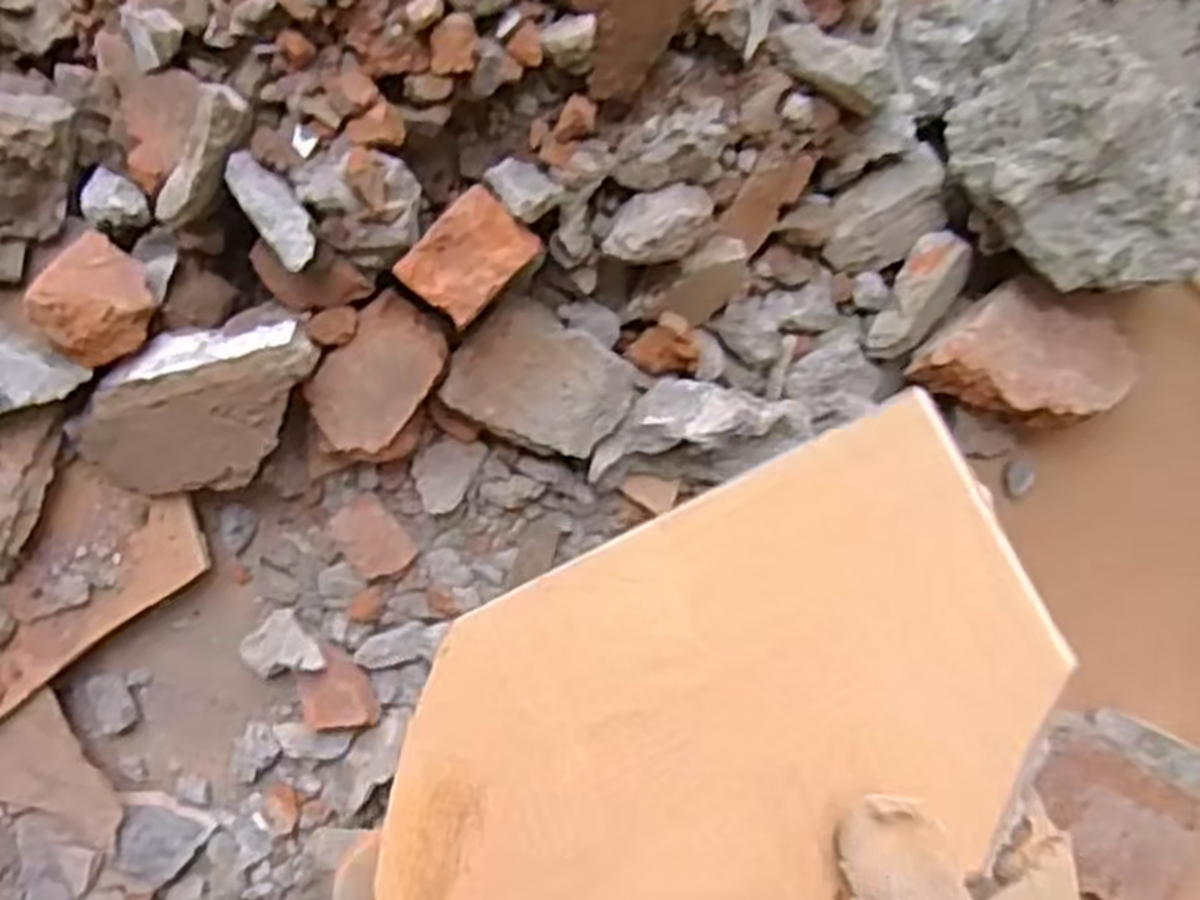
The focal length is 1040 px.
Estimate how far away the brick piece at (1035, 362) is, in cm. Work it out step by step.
Opposite edges: (933, 334), (1135, 382)
Actual size ~ 11.8 cm
Apparent size = sqrt((1135 - 933)**2 + (382 - 334)**2) = 208 px
Depth = focal length * actual size / apparent size = 1040 * 11.8 / 208 = 59.0 cm
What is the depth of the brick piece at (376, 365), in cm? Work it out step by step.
Opposite edges: (420, 309), (324, 450)
Actual size ~ 9.1 cm
Apparent size = sqrt((420 - 324)**2 + (450 - 309)**2) = 171 px
Depth = focal length * actual size / apparent size = 1040 * 9.1 / 171 = 55.3 cm
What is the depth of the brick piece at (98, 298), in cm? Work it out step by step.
Opposite edges: (44, 262), (145, 343)
Actual size ~ 6.3 cm
Apparent size = sqrt((145 - 44)**2 + (343 - 262)**2) = 129 px
Depth = focal length * actual size / apparent size = 1040 * 6.3 / 129 = 50.8 cm
